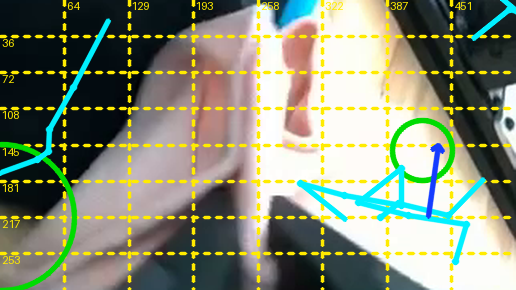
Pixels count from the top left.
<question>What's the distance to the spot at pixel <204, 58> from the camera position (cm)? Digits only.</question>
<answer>11.6</answer>
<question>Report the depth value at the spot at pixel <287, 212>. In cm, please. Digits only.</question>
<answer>9.5</answer>
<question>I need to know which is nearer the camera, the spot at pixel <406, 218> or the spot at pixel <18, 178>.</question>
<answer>spot at pixel <18, 178></answer>
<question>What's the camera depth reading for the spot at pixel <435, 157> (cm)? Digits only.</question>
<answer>28.9</answer>
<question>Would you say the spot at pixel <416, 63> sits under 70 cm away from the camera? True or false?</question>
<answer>True.</answer>
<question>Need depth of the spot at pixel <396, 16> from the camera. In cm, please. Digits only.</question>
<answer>27.0</answer>
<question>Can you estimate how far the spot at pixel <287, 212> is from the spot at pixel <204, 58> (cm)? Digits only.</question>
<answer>4.2</answer>
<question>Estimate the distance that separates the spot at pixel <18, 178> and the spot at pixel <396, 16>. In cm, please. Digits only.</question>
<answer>21.4</answer>
